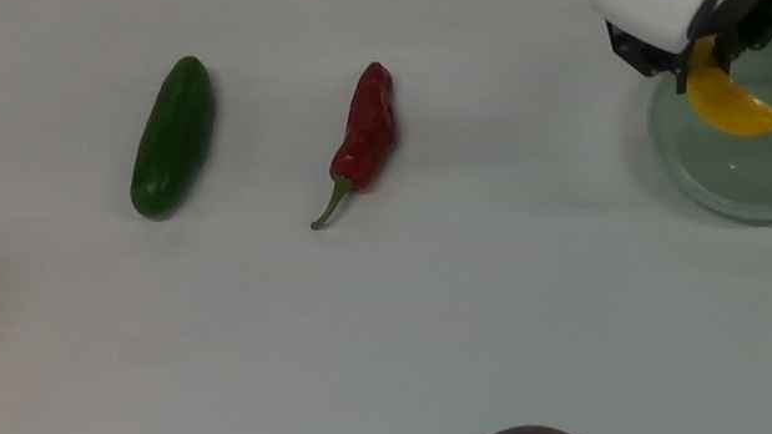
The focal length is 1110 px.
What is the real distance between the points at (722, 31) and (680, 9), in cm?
13.4
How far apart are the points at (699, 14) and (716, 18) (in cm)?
7.2
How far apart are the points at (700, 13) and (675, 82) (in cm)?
19.7
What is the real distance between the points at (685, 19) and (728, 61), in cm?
19.3
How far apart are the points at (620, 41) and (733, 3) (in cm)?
9.2
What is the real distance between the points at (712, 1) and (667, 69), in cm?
15.8
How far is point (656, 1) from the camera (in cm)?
64.7
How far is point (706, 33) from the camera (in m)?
0.78
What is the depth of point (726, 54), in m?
0.81
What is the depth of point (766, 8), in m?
0.78
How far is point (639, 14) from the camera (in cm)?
65.0
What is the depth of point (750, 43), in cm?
80.6
